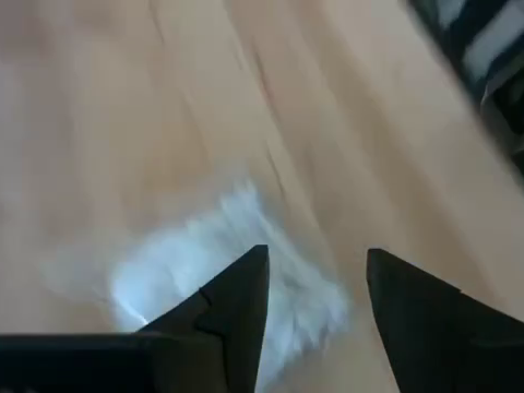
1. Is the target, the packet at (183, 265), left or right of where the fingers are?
Left, as far as I can tell.
